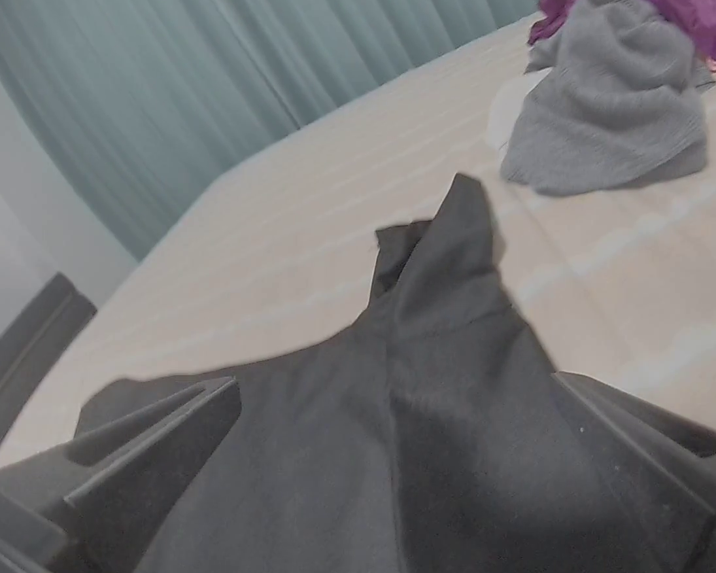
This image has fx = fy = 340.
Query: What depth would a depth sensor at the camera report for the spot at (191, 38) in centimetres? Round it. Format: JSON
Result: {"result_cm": 118}
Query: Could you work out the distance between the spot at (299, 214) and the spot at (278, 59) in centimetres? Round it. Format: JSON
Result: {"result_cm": 116}
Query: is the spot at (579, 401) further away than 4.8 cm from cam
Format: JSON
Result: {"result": true}
